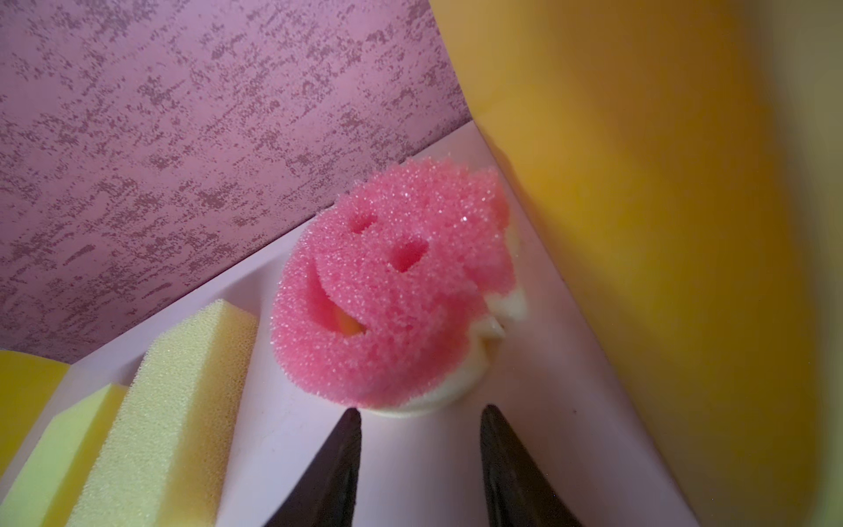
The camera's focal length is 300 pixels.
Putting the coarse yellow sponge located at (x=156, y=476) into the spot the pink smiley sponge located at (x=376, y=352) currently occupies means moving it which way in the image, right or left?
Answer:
right
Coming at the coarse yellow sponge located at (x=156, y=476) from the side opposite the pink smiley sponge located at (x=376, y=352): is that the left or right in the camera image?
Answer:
left
